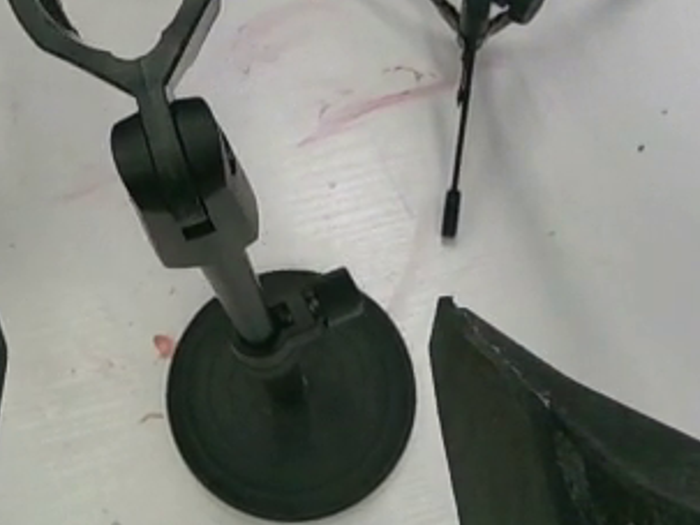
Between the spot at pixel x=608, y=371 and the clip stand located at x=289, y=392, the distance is 5.8 inches.
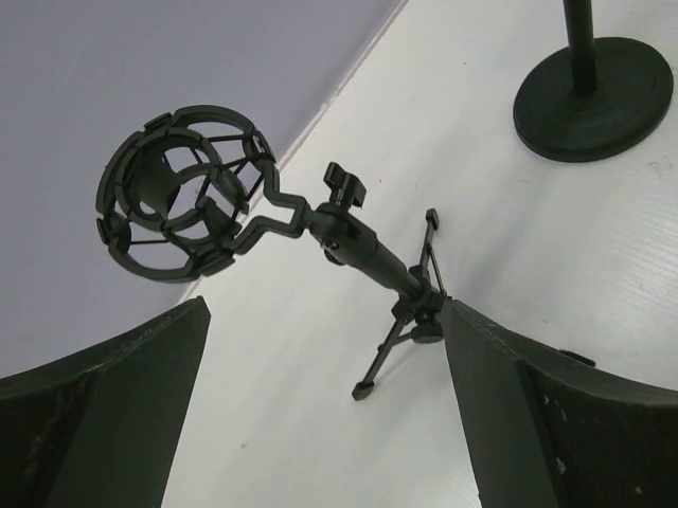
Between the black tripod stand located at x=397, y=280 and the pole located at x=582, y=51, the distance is 8.9 inches.
